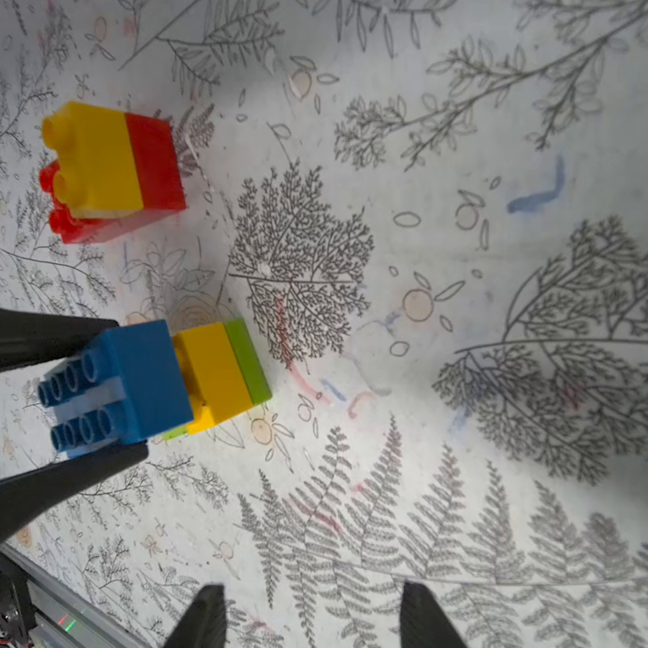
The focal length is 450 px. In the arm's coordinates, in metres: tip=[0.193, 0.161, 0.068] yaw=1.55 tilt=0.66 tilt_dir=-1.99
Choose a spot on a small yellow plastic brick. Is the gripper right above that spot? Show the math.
Small yellow plastic brick: at (85, 132)
Where the gripper would land: (421, 491)
Gap right in the image ≈ -0.105 m
Gap up in the image ≈ 0.103 m
Image right, in the arm's axes = (cos(yaw), sin(yaw)) = (cos(1.55), sin(1.55)) = (0.021, 1.000)
Image up, in the arm's axes = (-sin(yaw), cos(yaw)) = (-1.000, 0.021)
Move = gap right × image right + gap up × image up = -0.105 × (0.021, 1.000) + 0.103 × (-1.000, 0.021) = (-0.105, -0.103) m
New position = tip + move = (0.193, 0.161) + (-0.105, -0.103) = (0.088, 0.058) m
Length of the move = √((-0.105)² + (-0.103)²) = 0.147 m
Lined up (within 0.02 m)? 0.147 ≥ 0.02, so no
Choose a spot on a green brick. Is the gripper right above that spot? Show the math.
Green brick: at (240, 341)
Where the gripper would land: (421, 491)
Gap right in the image ≈ -0.070 m
Gap up in the image ≈ 0.038 m
Image right, in the arm's axes = (cos(yaw), sin(yaw)) = (cos(1.55), sin(1.55)) = (0.021, 1.000)
Image up, in the arm's axes = (-sin(yaw), cos(yaw)) = (-1.000, 0.021)
Move = gap right × image right + gap up × image up = -0.070 × (0.021, 1.000) + 0.038 × (-1.000, 0.021) = (-0.039, -0.069) m
New position = tip + move = (0.193, 0.161) + (-0.039, -0.069) = (0.154, 0.092) m
Length of the move = √((-0.039)² + (-0.069)²) = 0.079 m
Lined up (within 0.02 m)? 0.079 ≥ 0.02, so no
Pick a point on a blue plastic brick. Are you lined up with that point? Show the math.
Blue plastic brick: at (115, 396)
Where the gripper would land: (421, 491)
Gap right in the image ≈ -0.073 m
Gap up in the image ≈ 0.029 m
Image right, in the arm's axes = (cos(yaw), sin(yaw)) = (cos(1.55), sin(1.55)) = (0.021, 1.000)
Image up, in the arm's axes = (-sin(yaw), cos(yaw)) = (-1.000, 0.021)
Move = gap right × image right + gap up × image up = -0.073 × (0.021, 1.000) + 0.029 × (-1.000, 0.021) = (-0.031, -0.072) m
New position = tip + move = (0.193, 0.161) + (-0.031, -0.072) = (0.162, 0.089) m
Length of the move = √((-0.031)² + (-0.072)²) = 0.078 m
Lined up (within 0.02 m)? 0.078 ≥ 0.02, so no
